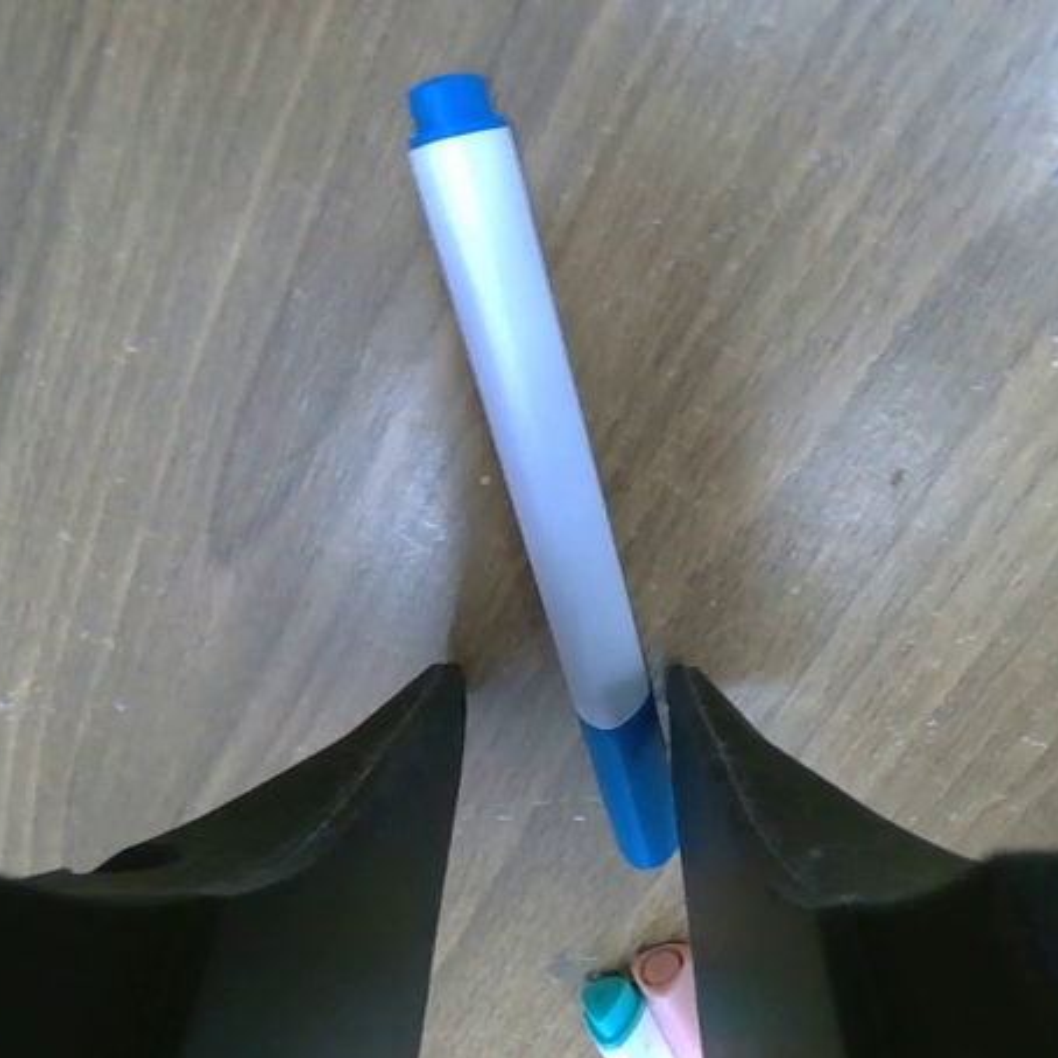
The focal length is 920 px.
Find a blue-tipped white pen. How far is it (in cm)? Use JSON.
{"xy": [464, 157], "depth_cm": 11.1}
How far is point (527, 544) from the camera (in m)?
0.135
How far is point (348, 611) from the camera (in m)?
0.150
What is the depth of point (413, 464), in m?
0.138
